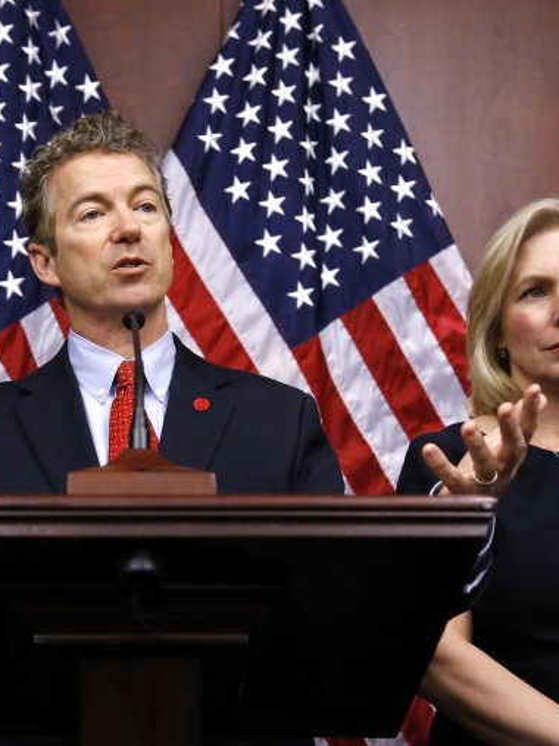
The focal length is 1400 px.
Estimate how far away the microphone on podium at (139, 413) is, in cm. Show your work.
Edge pixels: (134, 309), (139, 449)
Actual span ≈ 16.4 cm
Apparent span = sqrt((139 - 134)^2 + (449 - 309)^2) = 140 px
Distance from the camera = focal length * actual span / apparent span = 1400 * 16.4 / 140 = 164.0 cm
